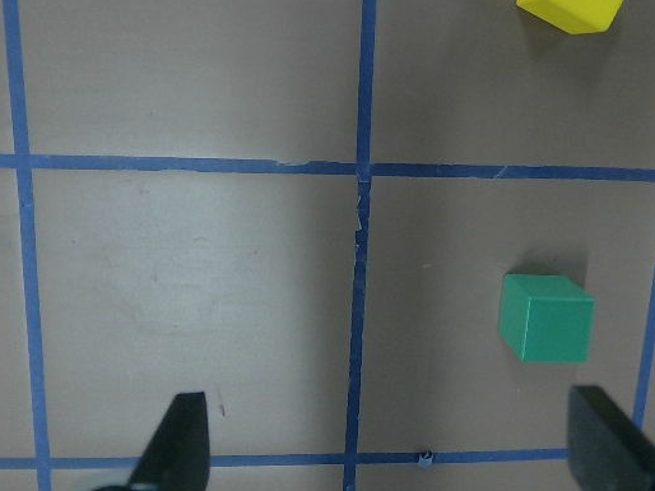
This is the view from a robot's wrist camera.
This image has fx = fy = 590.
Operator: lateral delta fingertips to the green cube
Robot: 5.3 inches to the right, roughly.
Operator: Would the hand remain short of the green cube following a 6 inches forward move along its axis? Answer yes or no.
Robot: yes
